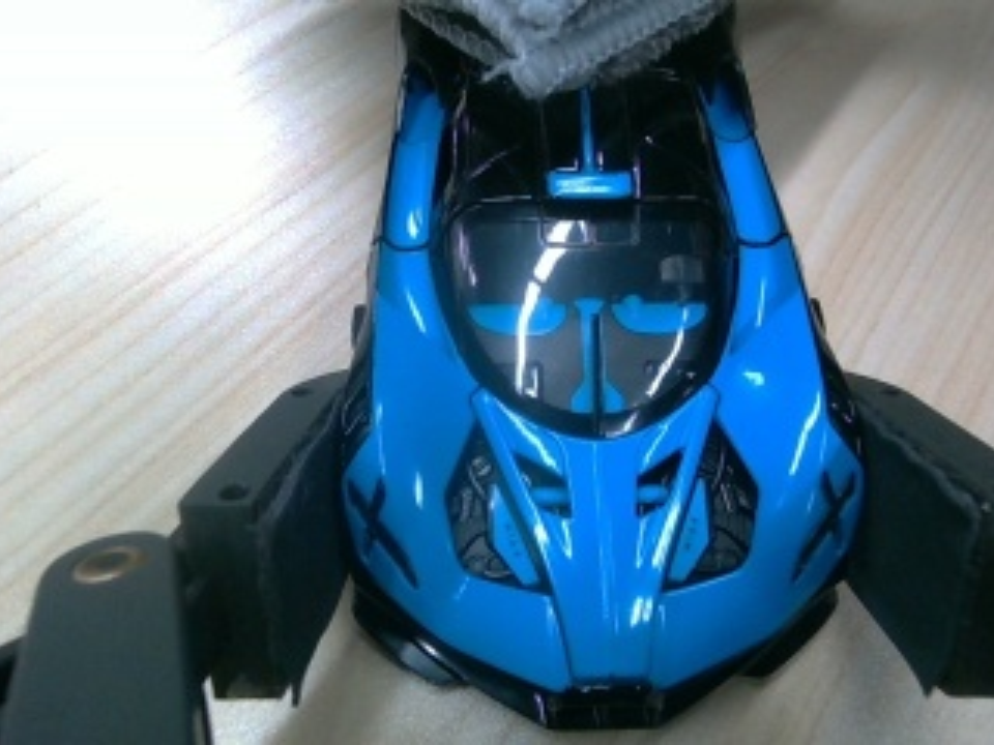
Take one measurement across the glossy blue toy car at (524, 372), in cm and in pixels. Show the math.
True size ≈ 5.9 cm
Edges: (352, 372), (840, 372)
Size in pixels = 840 − 352 = 488 px
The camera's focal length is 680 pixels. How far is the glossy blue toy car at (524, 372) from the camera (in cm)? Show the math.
Distance = focal length × true size ÷ size in pixels = 680 × 5.9 ÷ 488 = 8.2 cm
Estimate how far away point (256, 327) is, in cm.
12.2
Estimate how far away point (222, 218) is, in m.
0.14
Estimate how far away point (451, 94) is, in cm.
9.9
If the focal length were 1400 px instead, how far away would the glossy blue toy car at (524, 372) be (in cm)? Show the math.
Distance = focal length × true size ÷ size in pixels = 1400 × 5.9 ÷ 488 = 16.9 cm
